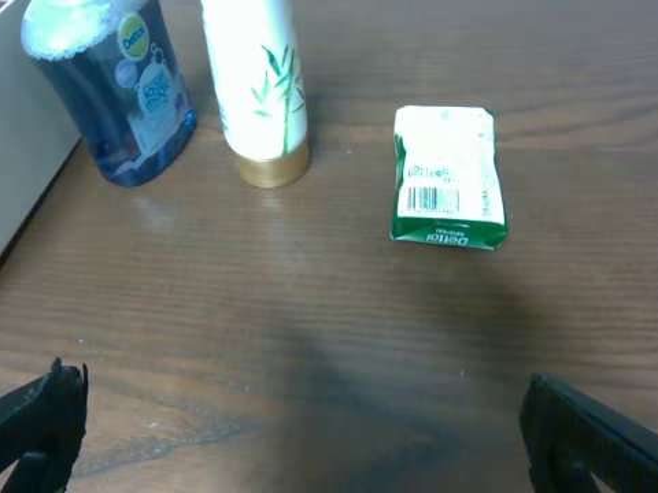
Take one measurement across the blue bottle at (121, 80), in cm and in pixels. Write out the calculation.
Real span ≈ 6.9 cm
Endpoints: (63, 99), (175, 63)
Apparent span = sqrt((175 - 63)^2 + (99 - 63)^2) = 118 px
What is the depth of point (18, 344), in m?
0.22
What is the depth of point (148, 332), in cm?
22.3
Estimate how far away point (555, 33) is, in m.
0.35
